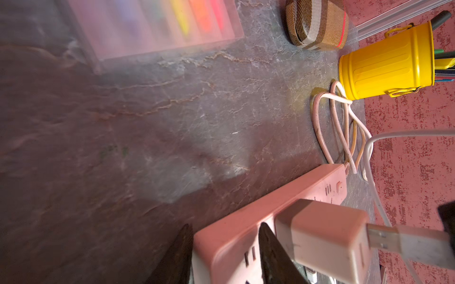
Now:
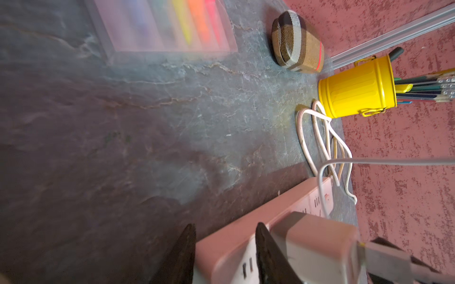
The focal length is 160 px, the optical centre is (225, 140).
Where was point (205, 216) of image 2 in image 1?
[210, 220]
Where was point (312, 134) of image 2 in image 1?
[329, 120]
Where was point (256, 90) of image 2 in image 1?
[266, 79]
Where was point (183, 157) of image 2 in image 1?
[186, 163]
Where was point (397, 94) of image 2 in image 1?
[436, 71]
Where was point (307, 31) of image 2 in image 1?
[329, 1]
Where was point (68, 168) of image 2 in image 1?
[65, 188]
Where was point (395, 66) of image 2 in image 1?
[437, 32]
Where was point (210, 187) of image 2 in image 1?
[215, 190]
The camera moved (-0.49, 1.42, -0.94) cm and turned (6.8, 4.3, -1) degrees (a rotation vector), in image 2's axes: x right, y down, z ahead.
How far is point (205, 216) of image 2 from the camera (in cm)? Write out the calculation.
Match in image 1: (210, 220)
Lens distortion: small, but non-square pixels can throw off triangulation
Depth by eye ≈ 11.2 cm
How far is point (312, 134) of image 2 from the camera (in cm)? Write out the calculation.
Match in image 1: (329, 120)
Lens distortion: small
Corrected for the turn = (329, 120) rotated by (-6.8, -4.3, 1) degrees = (312, 141)
Shift in y = 141 - 134 = 7 px, too small to triangulate
Depth by eye ≈ 29.6 cm
